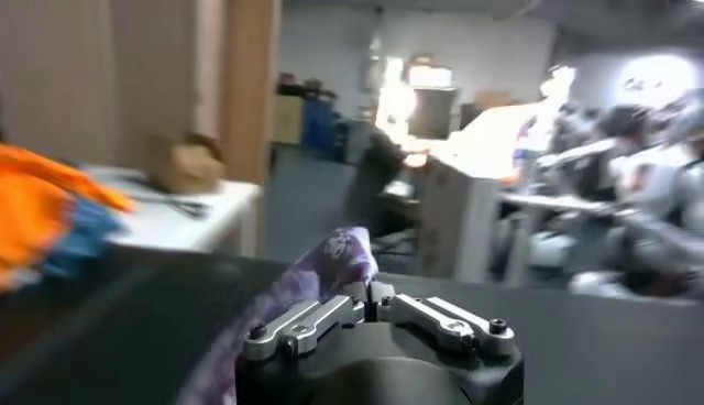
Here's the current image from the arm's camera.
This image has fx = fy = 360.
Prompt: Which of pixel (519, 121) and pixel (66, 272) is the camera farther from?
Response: pixel (519, 121)

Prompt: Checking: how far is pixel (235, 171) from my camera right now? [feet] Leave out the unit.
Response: 7.4

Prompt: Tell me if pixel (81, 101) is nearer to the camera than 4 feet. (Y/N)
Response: N

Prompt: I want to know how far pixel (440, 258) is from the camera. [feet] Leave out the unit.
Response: 5.5

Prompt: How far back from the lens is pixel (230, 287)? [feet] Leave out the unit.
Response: 1.9

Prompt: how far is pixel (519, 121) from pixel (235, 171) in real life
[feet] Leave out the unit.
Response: 6.4

